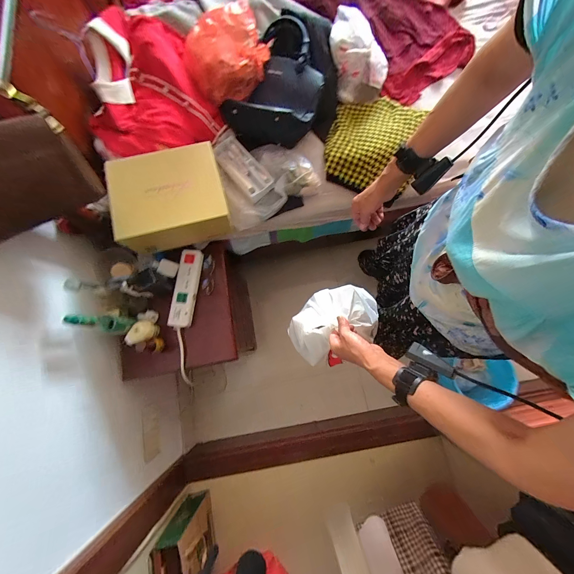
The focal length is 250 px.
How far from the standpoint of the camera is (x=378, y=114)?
83.2 cm

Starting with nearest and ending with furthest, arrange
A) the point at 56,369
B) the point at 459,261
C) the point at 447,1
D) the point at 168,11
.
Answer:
the point at 459,261 < the point at 56,369 < the point at 168,11 < the point at 447,1

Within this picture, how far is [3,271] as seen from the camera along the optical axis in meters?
0.504

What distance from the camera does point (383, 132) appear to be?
79.1 centimetres

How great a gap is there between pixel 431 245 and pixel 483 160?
19.1 cm

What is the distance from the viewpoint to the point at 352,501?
1.089 meters

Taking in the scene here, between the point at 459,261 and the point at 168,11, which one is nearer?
the point at 459,261

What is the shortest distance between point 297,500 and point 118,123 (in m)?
1.564

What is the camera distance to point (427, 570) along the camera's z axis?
0.519 metres

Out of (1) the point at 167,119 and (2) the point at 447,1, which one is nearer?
(1) the point at 167,119

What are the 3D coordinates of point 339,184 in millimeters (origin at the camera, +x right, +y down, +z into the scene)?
(170, -330, 802)

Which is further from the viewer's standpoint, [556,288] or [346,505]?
[346,505]

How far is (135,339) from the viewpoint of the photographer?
2.302 ft

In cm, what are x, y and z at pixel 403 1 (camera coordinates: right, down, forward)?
(43.1, -105.0, 91.4)

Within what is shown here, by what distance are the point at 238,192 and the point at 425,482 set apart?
4.801ft

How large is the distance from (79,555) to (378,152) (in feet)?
4.140

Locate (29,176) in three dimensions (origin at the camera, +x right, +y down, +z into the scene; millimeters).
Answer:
(-488, -210, 471)

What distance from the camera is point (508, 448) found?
25.0 centimetres

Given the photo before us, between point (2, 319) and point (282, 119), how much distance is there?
2.802 ft

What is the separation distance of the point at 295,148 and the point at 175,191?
40.6cm

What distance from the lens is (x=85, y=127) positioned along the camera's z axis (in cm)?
69.7

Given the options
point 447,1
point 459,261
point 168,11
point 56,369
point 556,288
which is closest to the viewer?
point 556,288

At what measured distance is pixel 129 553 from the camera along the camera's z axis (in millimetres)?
649
